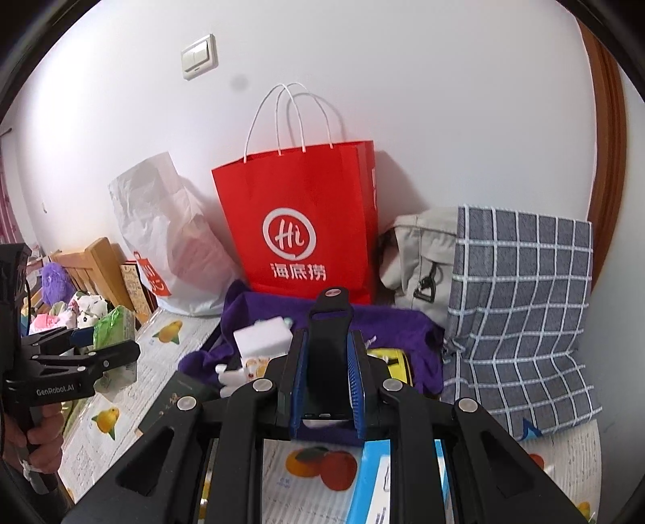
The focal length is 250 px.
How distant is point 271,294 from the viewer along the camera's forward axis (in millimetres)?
439

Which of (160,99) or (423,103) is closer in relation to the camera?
(423,103)

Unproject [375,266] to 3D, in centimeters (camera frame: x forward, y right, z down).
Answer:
(39.5, 7.7, -1.2)

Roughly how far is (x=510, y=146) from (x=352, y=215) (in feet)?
1.01

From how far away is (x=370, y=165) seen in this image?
1.089 ft

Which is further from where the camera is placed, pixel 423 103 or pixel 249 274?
pixel 249 274

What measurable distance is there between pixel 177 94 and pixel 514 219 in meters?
0.66

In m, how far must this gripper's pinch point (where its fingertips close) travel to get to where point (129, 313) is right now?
0.19

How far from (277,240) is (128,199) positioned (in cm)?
26.5

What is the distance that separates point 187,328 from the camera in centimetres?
43.5

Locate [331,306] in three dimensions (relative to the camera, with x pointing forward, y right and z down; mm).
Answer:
(141, 2, 19)

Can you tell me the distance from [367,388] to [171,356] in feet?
1.48

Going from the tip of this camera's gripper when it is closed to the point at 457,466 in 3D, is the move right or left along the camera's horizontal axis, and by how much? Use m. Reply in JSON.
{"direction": "right", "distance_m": 0.034}

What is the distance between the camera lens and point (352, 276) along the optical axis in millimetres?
374

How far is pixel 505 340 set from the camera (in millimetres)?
273

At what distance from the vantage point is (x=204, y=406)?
0.213 ft

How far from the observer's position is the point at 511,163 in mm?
307

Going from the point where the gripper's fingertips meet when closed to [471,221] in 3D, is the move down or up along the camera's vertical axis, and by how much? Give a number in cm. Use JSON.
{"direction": "up", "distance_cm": 9.8}

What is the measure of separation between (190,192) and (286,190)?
32.6 centimetres

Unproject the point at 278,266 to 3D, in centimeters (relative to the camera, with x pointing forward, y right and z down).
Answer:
(40.1, -8.1, -1.2)

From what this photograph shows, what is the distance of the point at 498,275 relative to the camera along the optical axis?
0.816 ft

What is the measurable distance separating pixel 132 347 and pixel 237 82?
45.4cm

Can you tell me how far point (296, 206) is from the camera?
0.33 meters

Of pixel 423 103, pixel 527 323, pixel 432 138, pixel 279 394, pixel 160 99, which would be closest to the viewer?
pixel 279 394

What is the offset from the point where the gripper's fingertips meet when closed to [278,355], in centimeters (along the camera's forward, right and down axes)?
(20.3, -7.0, 7.8)

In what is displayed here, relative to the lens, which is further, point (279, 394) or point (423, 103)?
point (423, 103)

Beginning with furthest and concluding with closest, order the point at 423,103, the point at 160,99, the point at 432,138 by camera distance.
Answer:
1. the point at 160,99
2. the point at 432,138
3. the point at 423,103
